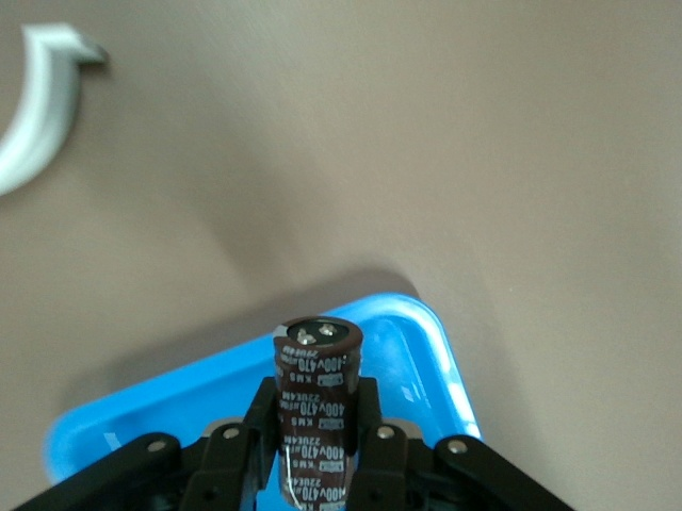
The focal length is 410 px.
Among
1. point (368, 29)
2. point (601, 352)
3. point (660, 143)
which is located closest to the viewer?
point (368, 29)

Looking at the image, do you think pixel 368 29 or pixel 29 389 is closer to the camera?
pixel 368 29

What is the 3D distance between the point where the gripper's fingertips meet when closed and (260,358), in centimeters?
9.4

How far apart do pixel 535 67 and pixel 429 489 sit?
10.04 inches

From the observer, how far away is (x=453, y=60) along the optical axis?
25.4 centimetres

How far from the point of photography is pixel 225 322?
0.276m

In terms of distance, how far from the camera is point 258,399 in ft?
0.464

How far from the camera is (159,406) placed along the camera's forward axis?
11.02 inches

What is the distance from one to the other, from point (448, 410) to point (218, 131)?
227mm

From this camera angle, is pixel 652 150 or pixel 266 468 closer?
pixel 266 468

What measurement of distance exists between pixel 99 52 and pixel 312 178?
5.62 inches

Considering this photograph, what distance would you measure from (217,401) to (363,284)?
128mm

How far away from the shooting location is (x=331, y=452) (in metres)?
0.131

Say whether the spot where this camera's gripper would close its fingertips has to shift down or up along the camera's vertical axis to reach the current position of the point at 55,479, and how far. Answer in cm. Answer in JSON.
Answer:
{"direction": "down", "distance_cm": 7.6}

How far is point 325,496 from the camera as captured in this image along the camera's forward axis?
0.442 feet

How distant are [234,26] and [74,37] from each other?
0.086 m

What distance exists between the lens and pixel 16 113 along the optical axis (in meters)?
0.247

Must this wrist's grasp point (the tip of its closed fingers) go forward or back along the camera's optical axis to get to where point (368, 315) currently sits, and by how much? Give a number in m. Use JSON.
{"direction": "forward", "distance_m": 0.084}

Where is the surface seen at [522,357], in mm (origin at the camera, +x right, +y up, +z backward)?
(126, -69, -291)

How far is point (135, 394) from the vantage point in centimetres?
25.0

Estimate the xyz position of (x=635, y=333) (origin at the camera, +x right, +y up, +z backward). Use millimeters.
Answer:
(208, -53, -292)

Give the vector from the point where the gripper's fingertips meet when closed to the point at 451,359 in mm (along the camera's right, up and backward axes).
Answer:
(76, 1, -91)

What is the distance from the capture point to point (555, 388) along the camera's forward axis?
0.972ft

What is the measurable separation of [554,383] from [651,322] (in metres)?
0.081

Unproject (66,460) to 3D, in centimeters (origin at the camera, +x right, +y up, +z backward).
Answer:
(-17.4, -12.6, -25.7)

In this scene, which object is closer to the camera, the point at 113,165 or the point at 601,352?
the point at 113,165

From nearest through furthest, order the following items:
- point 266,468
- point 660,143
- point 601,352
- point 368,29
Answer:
point 266,468
point 368,29
point 660,143
point 601,352
